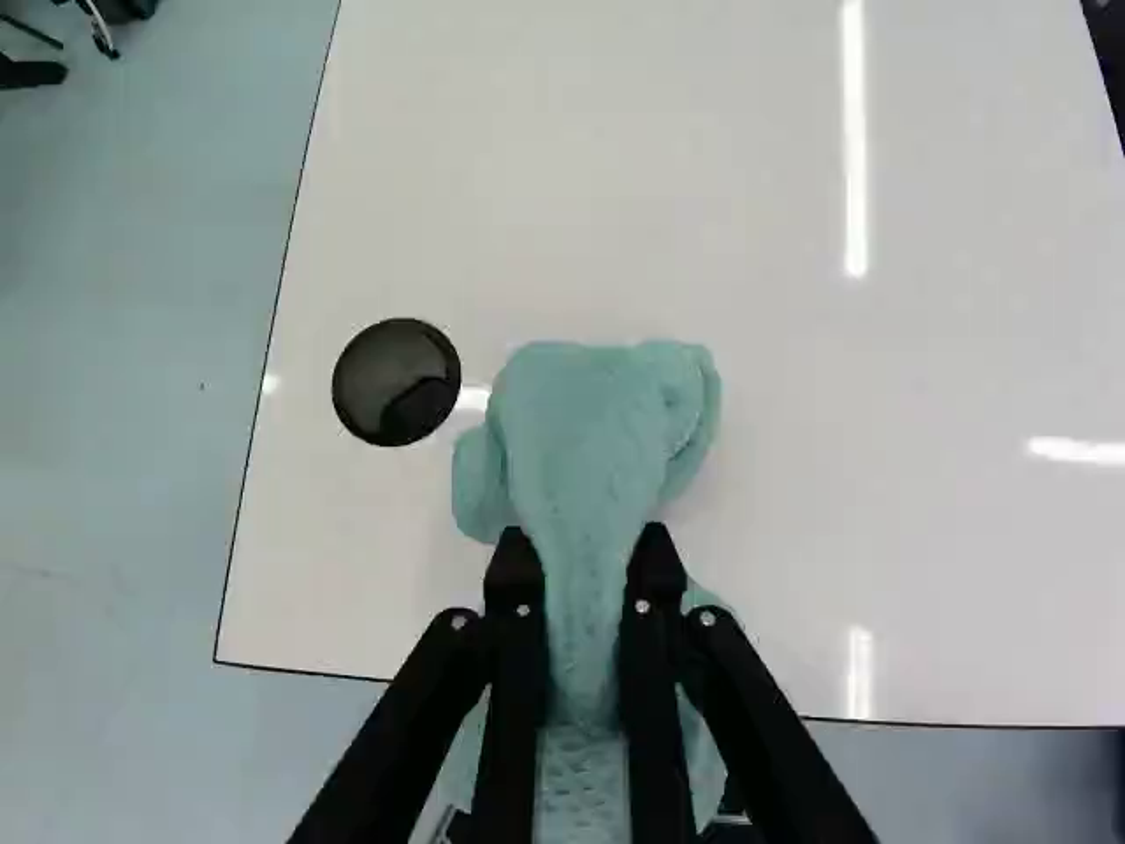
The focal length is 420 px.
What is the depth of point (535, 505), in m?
0.140
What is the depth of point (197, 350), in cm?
114.5
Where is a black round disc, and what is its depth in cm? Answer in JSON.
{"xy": [396, 377], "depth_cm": 28.2}
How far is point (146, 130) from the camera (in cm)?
129.3
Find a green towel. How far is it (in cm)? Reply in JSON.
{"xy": [591, 438], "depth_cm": 14.9}
